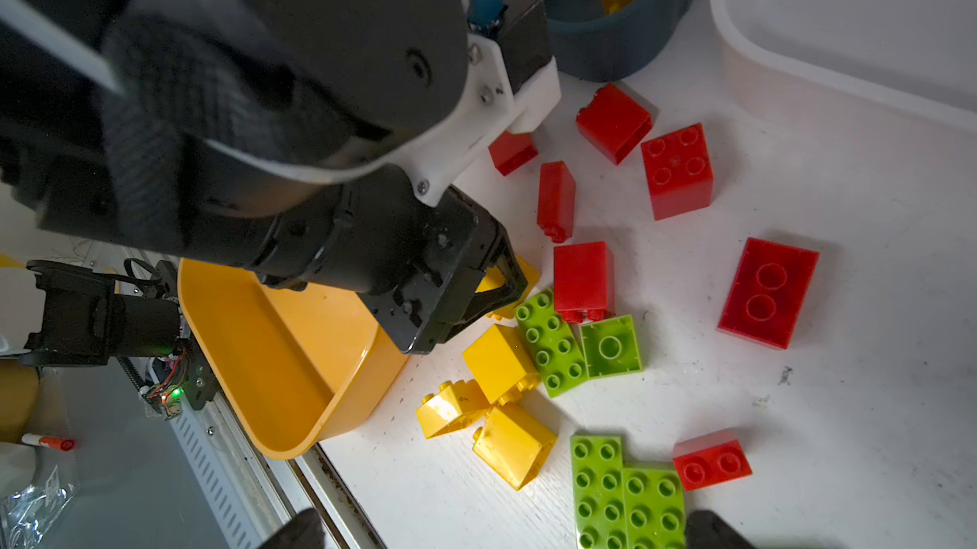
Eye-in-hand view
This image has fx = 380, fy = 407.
**Question:** What's the biggest dimension of the red lego at pixel x=776, y=267?
**Answer:** Best guess, 49 mm.

